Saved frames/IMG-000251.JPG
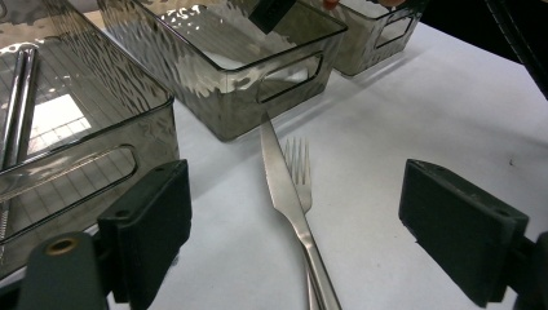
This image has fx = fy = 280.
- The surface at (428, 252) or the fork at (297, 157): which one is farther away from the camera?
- Looks like the fork at (297, 157).
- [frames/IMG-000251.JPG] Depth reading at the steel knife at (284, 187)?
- The depth is 212 millimeters.
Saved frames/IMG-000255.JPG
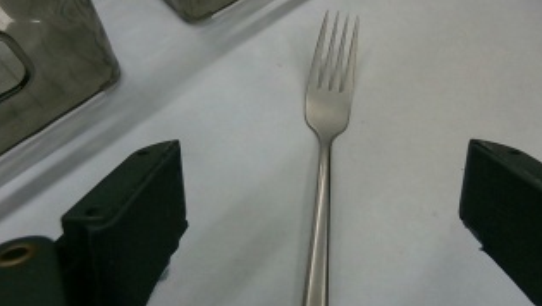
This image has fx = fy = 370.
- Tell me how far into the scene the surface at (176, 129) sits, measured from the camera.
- Maybe 180 millimeters.
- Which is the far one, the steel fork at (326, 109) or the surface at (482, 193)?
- Looks like the steel fork at (326, 109).
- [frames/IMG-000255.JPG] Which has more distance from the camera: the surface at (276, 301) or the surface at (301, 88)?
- Probably the surface at (301, 88).
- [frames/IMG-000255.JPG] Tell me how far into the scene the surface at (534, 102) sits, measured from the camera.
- 203 millimeters.
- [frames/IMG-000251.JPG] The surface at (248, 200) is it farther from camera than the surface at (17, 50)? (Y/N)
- N
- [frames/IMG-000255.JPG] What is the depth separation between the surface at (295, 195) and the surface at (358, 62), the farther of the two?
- I'd say 34 millimeters.
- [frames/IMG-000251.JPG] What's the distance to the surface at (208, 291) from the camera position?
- 174 millimeters from the camera.
